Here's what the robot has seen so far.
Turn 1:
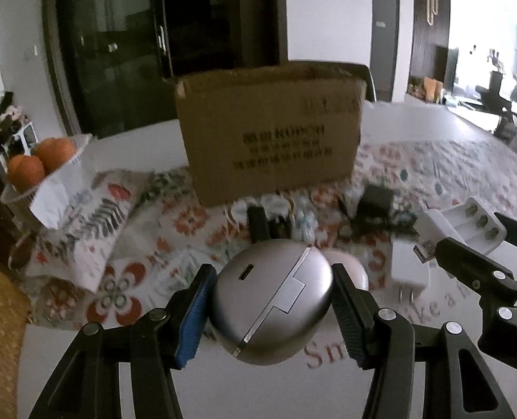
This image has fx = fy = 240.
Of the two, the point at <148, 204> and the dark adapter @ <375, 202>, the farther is the point at <148, 204>.
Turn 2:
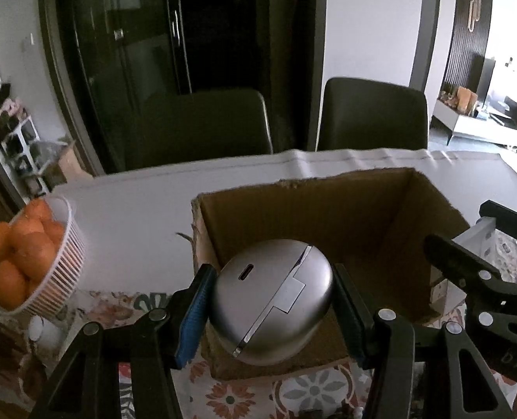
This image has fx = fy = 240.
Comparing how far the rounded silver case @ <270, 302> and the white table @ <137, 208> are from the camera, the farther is the white table.
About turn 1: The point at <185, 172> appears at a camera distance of 15.5 in.
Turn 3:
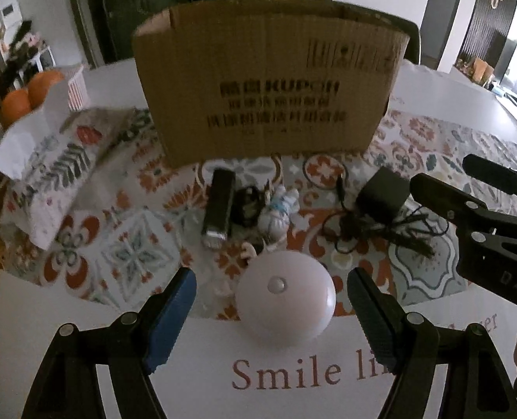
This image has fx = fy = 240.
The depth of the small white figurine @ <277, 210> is 7.5 in.
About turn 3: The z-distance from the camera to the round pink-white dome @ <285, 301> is 5.7 in.
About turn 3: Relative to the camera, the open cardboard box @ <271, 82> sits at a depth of 7.0 in.
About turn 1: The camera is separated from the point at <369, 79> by 30.3 in.
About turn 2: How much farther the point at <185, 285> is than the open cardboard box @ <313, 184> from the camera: 3.9 in.
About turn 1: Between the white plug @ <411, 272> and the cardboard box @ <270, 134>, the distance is 8.2 in.
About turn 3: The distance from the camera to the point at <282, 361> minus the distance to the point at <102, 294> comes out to -1.0 in.
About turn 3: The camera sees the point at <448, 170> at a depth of 9.8 in.
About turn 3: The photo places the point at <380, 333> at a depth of 2.8 in.
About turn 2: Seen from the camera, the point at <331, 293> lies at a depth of 3.7 in.
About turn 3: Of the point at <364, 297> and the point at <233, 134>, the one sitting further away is the point at <233, 134>.
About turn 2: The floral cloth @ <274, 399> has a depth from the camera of 7.8 in.
